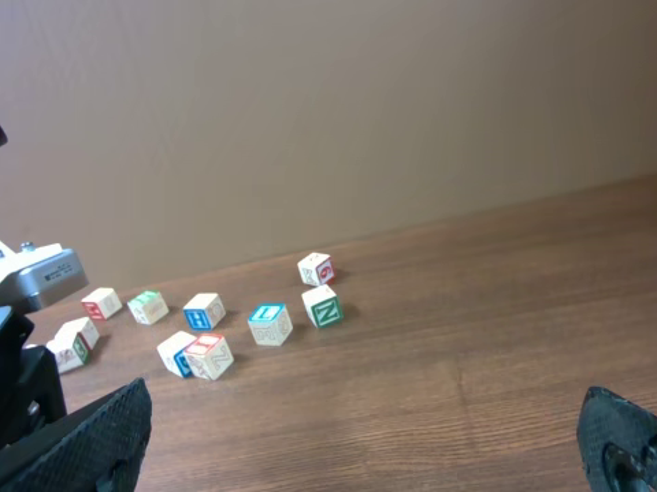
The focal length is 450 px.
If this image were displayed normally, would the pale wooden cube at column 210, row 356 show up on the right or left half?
Left.

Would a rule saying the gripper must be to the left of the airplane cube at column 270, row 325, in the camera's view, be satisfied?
No.

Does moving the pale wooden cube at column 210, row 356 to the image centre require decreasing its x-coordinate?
No.

